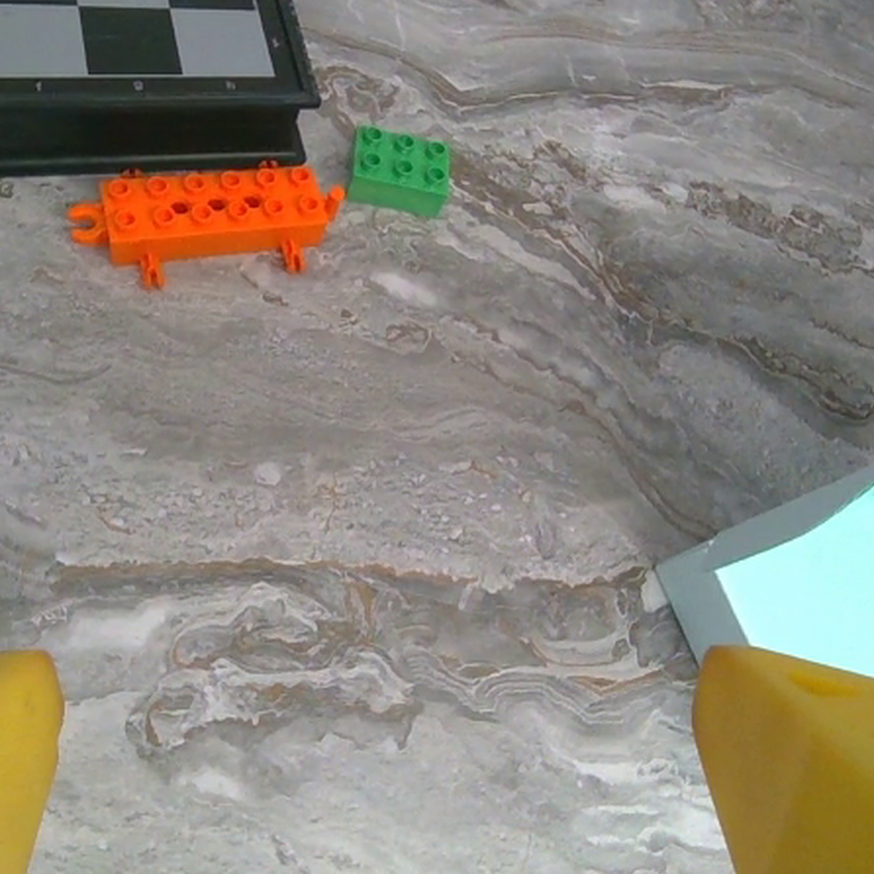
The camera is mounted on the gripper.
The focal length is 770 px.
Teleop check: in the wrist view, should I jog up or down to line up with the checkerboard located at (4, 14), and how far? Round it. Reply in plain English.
The up/down offset of the checkerboard from the tool axis, in the gripper frame, is 8 cm up.
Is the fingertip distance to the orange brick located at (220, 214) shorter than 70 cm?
Yes.
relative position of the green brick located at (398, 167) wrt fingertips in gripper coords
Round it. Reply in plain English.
The gripper-frame move from the fingertips to the green brick located at (398, 167) is 1 cm right, 1 cm up and 32 cm forward.
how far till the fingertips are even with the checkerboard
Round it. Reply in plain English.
The remaining forward travel before the fingers are even with the checkerboard is 29 cm.
